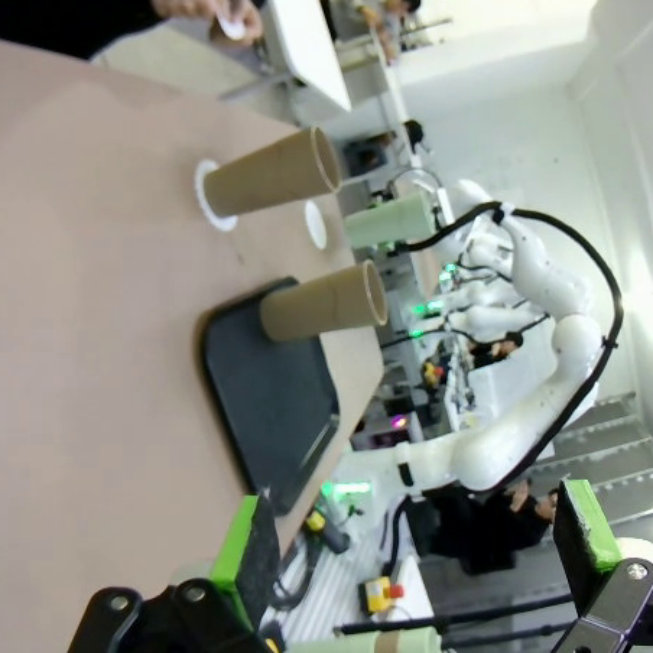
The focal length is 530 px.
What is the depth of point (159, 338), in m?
0.487
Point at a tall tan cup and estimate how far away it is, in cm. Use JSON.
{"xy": [298, 168], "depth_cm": 59.0}
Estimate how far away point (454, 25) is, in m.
3.939
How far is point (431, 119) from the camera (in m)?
5.114
